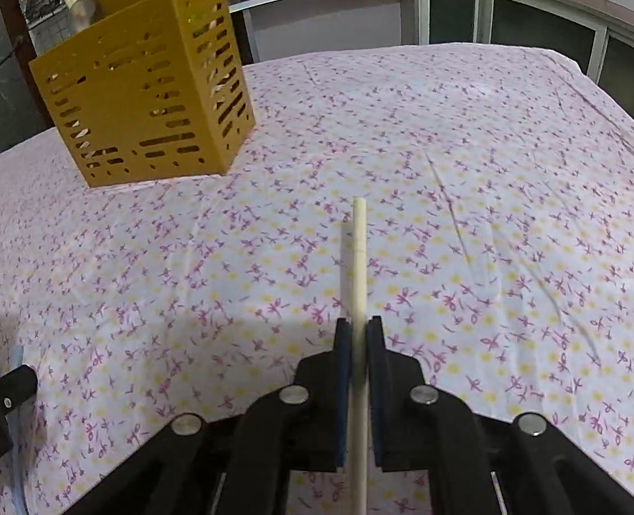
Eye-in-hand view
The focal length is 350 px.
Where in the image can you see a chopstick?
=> x=359, y=261
